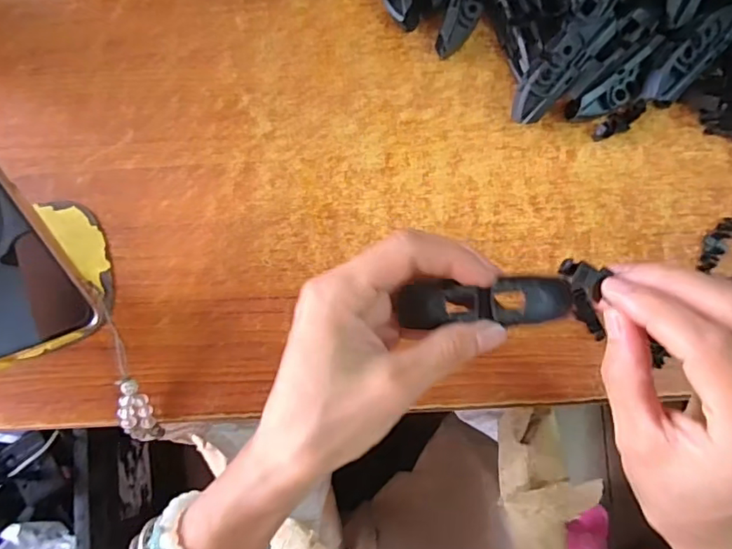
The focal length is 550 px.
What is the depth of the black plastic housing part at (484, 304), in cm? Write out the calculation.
Edge pixels: (393, 306), (574, 300)
True span ≈ 7.7 cm
Apparent span = √((574 − 393)² + (306 − 300)²) = 181 px
Distance = focal length × true span ÷ apparent span = 550 × 7.7 ÷ 181 = 23.4 cm
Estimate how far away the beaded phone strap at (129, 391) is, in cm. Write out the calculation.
Edge pixels: (106, 312), (161, 437)
True span ≈ 7.7 cm
Apparent span = √((161 − 106)² + (437 − 312)²) = 137 px
Distance = focal length × true span ÷ apparent span = 550 × 7.7 ÷ 137 = 30.9 cm
